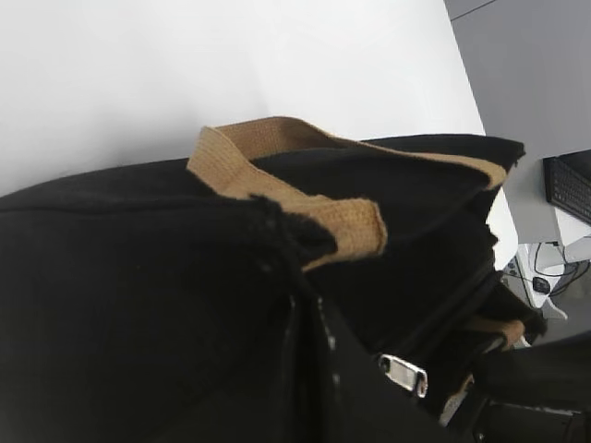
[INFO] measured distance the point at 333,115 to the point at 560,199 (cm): 89.0
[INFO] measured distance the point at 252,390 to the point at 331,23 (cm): 38.4
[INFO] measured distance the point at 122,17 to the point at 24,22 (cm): 5.3
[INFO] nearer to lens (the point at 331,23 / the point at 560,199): point at 331,23
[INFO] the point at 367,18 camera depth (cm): 44.4
